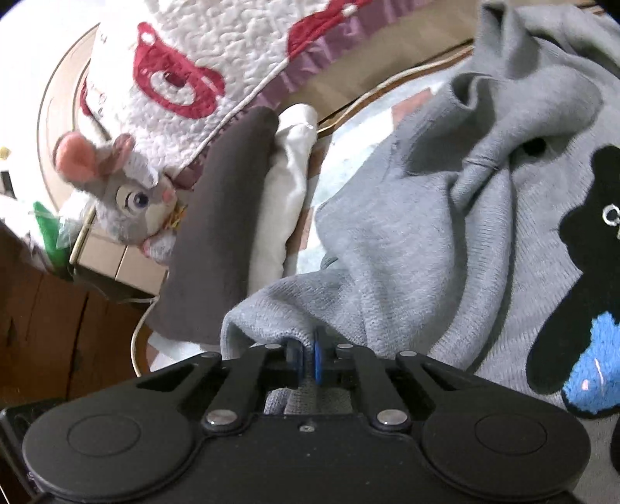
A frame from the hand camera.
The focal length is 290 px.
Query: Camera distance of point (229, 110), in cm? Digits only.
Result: 51.5
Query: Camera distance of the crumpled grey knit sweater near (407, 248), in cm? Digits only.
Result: 18.5
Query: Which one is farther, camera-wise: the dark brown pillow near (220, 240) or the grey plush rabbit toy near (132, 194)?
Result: grey plush rabbit toy
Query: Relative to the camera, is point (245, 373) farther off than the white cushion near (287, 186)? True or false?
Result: false
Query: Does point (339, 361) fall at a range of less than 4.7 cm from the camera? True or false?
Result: false
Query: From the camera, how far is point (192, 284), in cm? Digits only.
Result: 36.3
